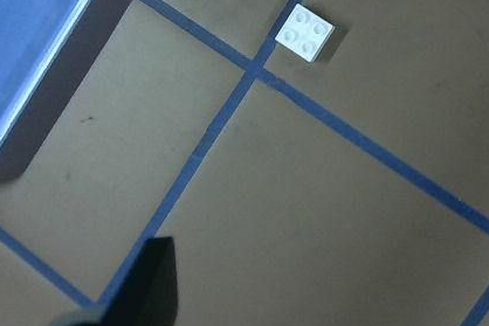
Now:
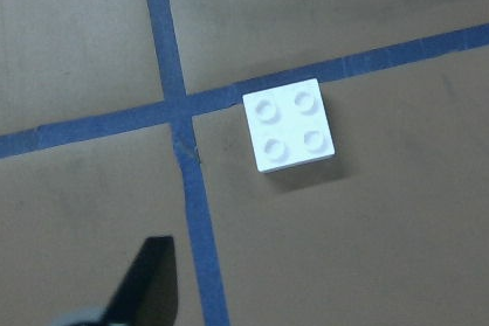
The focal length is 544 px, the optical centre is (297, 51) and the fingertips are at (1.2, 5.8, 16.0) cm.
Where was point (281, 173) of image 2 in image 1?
[320, 54]
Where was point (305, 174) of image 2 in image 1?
[330, 45]
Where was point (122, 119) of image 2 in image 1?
[236, 95]
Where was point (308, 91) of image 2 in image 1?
[299, 12]
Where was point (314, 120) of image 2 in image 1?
[312, 21]
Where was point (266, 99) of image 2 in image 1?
[285, 31]
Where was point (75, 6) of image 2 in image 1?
[169, 69]
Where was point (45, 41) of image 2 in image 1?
[172, 94]
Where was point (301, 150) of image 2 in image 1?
[318, 37]
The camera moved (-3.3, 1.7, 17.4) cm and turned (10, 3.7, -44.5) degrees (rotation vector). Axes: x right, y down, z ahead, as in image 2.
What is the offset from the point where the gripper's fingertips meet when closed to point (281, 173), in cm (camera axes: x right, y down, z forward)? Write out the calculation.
In image 1: (320, 54)
Lens distortion: small
Without the rotation = (320, 54) rotated by (-10, -3.7, 44.5) degrees = (244, 143)
Shift in x = 244 − 281 = -37 px
Pixels from centre = 244 − 297 = -53 px
Depth = (focal length × move right − pixels from centre × move ahead) ÷ shift = (544 × (-3.3) − (-53) × 17.4) ÷ (-37) = (-1795.2 − (-922.2)) ÷ (-37) = -873 ÷ (-37) = 23.6 cm
Right of the camera = (x − centre x) × depth ÷ focal length = (281 − 297) × 23.6 ÷ 544 = -0.7 cm
Down from the camera = (y − centre y) × depth ÷ focal length = (173 − 51) × 23.6 ÷ 544 = 5.3 cm
From the fingertips = (right, down, depth) − fingertips = (-0.7, 5.3, 23.6) − (1.2, 5.8, 16.0) = (-1.9, -0.5, 7.6) cm
Between the fingers? no
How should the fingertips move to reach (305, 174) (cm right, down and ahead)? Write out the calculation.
In image 1: (330, 45)
Lens distortion: small
Without the rotation = (330, 45) rotated by (-10, -3.7, 44.5) degrees = (258, 144)
Shift in x = 258 − 305 = -47 px
Pixels from centre = 258 − 297 = -39 px
Depth = (focal length × move right − pixels from centre × move ahead) ÷ shift = (544 × (-3.3) − (-39) × 17.4) ÷ (-47) = (-1795.2 − (-678.6)) ÷ (-47) = -1116.6 ÷ (-47) = 23.8 cm
Right of the camera = (x − centre x) × depth ÷ focal length = (305 − 297) × 23.8 ÷ 544 = 0.4 cm
Down from the camera = (y − centre y) × depth ÷ focal length = (174 − 51) × 23.8 ÷ 544 = 5.4 cm
From the fingertips = (right, down, depth) − fingertips = (0.4, 5.4, 23.8) − (1.2, 5.8, 16.0) = (-0.8, -0.4, 7.8) cm
Between the fingers? no
